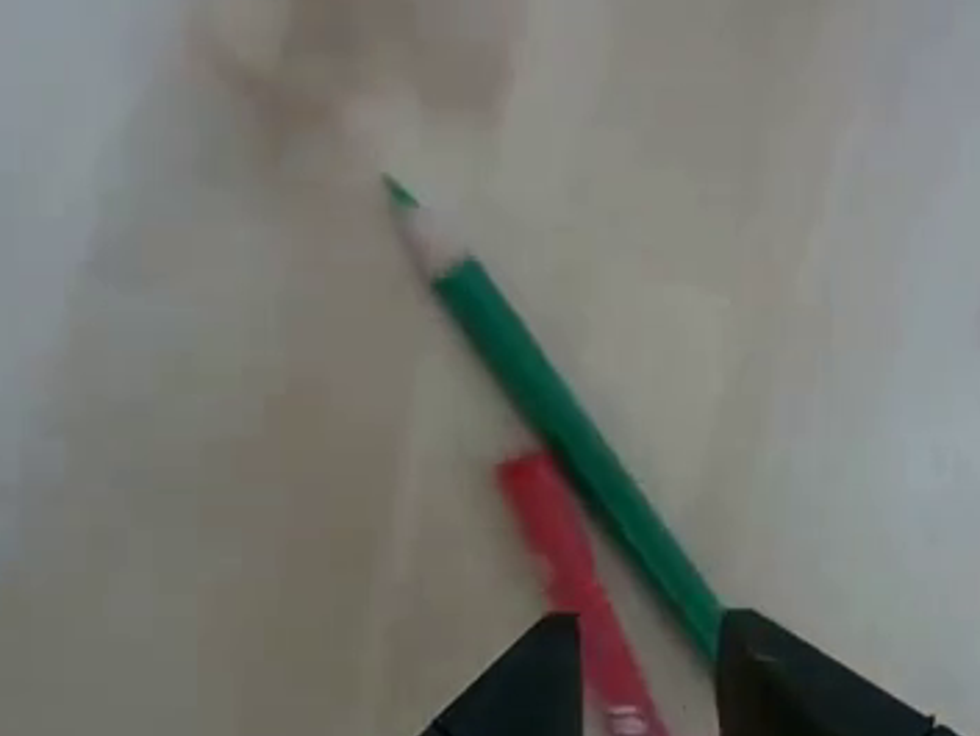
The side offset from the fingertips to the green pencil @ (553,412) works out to 0.011 meters left.
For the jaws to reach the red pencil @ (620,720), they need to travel 0.001 meters left, 0.026 meters down and 0.027 meters forward.
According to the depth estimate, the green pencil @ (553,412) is 0.136 meters from the camera.
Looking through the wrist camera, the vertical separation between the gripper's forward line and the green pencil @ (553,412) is 0.022 meters up.
